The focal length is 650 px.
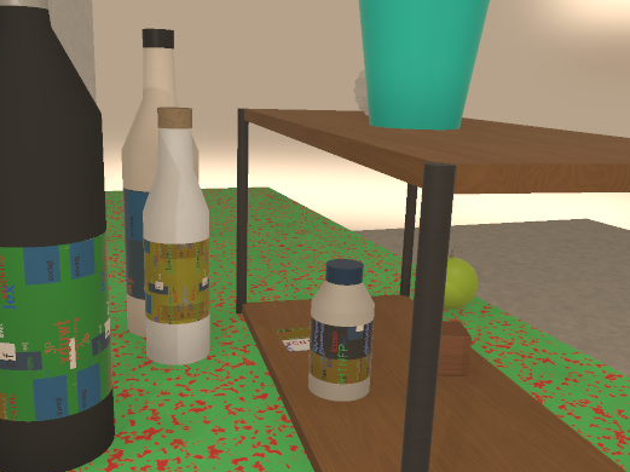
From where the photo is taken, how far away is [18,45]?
1.238 ft

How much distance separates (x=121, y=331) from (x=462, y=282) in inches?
14.95

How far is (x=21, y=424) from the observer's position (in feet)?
1.344

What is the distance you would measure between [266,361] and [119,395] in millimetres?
135

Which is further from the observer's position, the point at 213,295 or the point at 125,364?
the point at 213,295

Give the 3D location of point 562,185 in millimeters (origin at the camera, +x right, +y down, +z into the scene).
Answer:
(100, -20, 263)

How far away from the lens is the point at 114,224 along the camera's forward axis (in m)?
1.149

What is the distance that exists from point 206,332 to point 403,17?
0.338 m

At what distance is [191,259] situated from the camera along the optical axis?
22.67 inches

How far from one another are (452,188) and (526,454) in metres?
0.282

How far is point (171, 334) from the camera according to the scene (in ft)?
1.922

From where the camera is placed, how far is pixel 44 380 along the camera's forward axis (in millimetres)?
406

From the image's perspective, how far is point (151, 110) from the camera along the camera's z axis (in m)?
0.617

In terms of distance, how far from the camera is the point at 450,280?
743mm

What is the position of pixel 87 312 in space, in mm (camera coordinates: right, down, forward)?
(-148, 50, 416)

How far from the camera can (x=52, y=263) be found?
39.2cm

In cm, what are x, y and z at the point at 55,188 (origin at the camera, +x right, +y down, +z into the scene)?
(-15.6, -2.9, 38.4)

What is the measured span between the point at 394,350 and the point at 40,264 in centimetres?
34.6

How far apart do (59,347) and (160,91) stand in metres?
0.299
